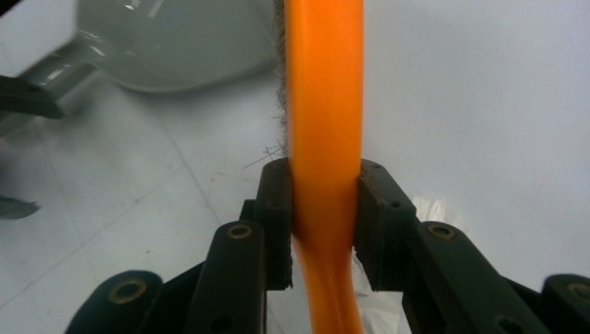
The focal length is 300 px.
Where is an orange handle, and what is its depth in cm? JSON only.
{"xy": [322, 21], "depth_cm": 8.3}
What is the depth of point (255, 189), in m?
0.19
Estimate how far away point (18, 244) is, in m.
0.22
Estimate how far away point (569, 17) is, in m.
0.17
